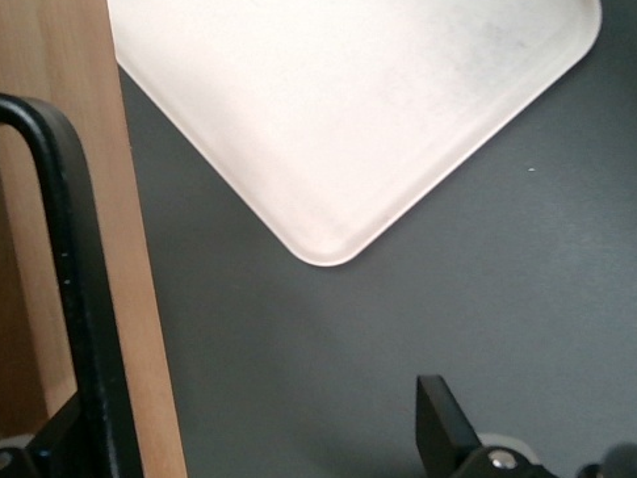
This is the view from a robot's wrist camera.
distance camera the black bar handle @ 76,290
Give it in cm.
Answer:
I'd say 11.5 centimetres.
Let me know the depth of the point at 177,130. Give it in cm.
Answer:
Depth: 38.0 centimetres.
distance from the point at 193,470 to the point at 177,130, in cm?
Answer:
Straight line: 28.8 centimetres.
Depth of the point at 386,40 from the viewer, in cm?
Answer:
Approximately 35.2 centimetres.
